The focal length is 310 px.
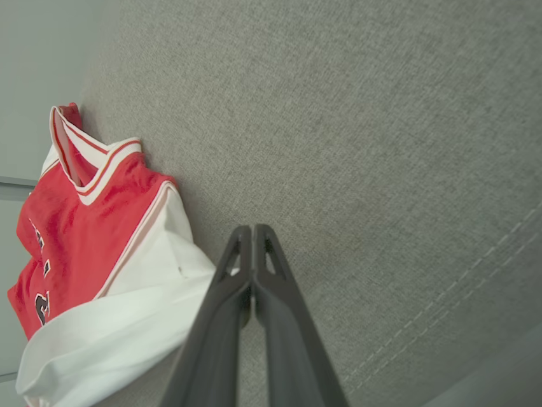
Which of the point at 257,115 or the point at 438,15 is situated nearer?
the point at 438,15

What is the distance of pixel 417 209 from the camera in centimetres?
11.6

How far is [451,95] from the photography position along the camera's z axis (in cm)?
10.7

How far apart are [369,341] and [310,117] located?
9.8 centimetres

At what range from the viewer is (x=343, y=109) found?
0.418ft

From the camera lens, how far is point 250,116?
5.97 inches

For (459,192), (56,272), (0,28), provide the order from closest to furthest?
(459,192) < (56,272) < (0,28)

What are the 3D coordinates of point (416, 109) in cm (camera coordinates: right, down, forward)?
(5.0, -3.2, 11.3)

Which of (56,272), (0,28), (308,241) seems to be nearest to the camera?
(308,241)

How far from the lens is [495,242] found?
0.110 metres

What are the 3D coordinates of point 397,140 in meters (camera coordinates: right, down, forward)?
(0.045, -0.022, 0.117)

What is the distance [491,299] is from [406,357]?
0.135 ft

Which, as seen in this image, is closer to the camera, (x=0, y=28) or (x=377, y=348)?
(x=377, y=348)

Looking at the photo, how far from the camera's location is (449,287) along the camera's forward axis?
0.391ft

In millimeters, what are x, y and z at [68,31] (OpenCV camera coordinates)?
(-394, -336, 572)

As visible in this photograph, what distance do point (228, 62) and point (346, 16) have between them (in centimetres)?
6.0

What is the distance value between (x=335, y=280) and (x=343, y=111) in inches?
2.72

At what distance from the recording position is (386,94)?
119mm

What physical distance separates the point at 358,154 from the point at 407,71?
3.3cm

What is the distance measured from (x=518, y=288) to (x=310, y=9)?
0.130 m

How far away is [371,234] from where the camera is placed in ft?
0.409

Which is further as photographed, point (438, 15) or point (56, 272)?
point (56, 272)

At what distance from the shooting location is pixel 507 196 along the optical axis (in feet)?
0.347
